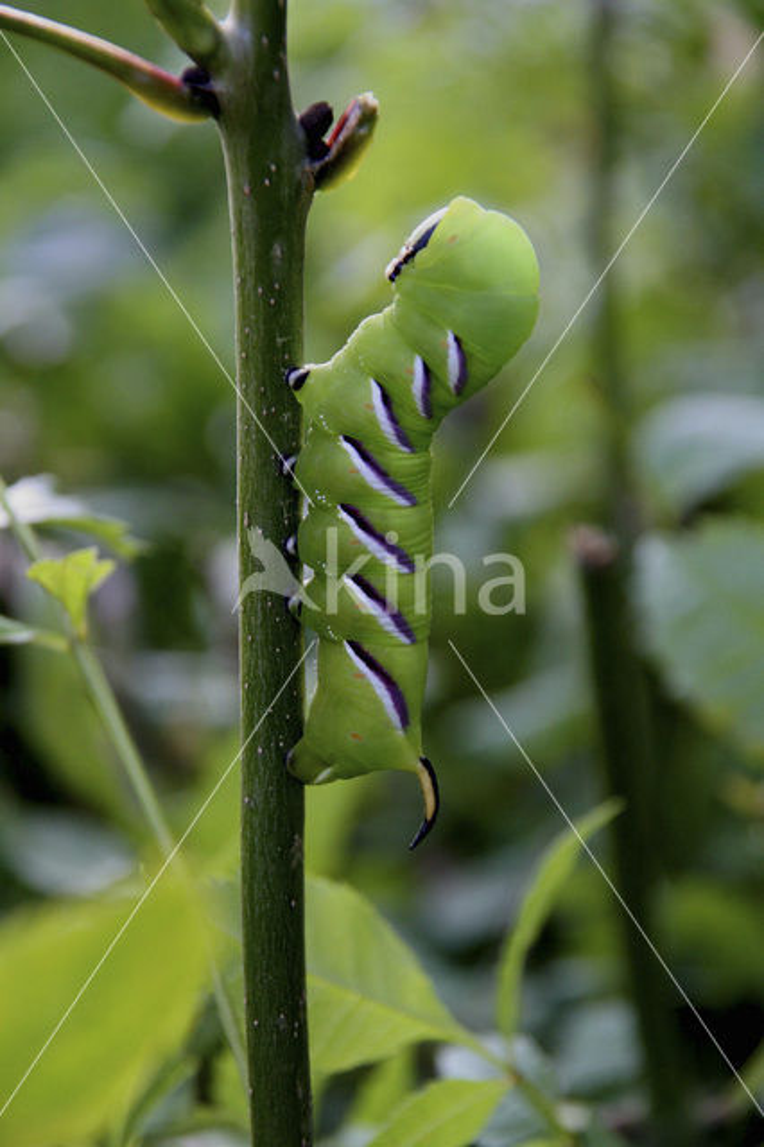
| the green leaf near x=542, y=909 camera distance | 22.6 centimetres. |
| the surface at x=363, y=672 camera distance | 22.3 centimetres. |
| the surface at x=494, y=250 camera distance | 22.9 centimetres. |
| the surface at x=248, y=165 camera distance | 18.6 centimetres. |
